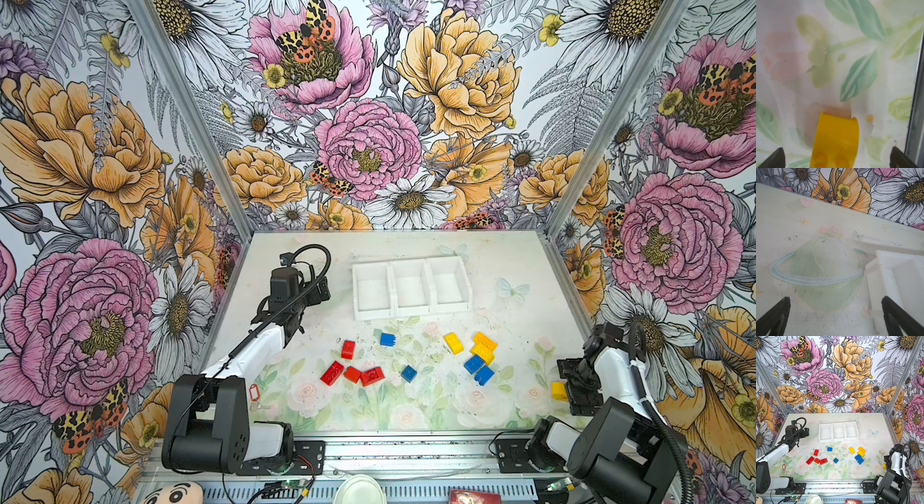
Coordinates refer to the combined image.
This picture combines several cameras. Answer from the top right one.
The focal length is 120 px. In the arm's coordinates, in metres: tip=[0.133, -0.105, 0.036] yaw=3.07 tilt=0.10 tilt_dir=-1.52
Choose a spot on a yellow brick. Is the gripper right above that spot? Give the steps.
Yellow brick: at (837, 135)
Going straight down, the gripper lands at: (838, 151)
Gap right in the image ~ -0.001 m
Gap up in the image ~ 0.011 m
Image right, in the arm's axes = (cos(yaw), sin(yaw)) = (cos(3.07), sin(3.07)) = (-0.997, 0.072)
Image up, in the arm's axes = (-sin(yaw), cos(yaw)) = (-0.072, -0.997)
Move = gap right * image right + gap up * image up = -0.001 * (-0.997, 0.072) + 0.011 * (-0.072, -0.997) = (0.000, -0.011) m
Goal = tip + move = (0.133, -0.105) + (0.000, -0.011) = (0.133, -0.116) m
Distance to move = sqrt(0.000**2 + (-0.011)**2) = 0.011 m
Lined up (within 0.02 m)? 0.011 < 0.02, so yes
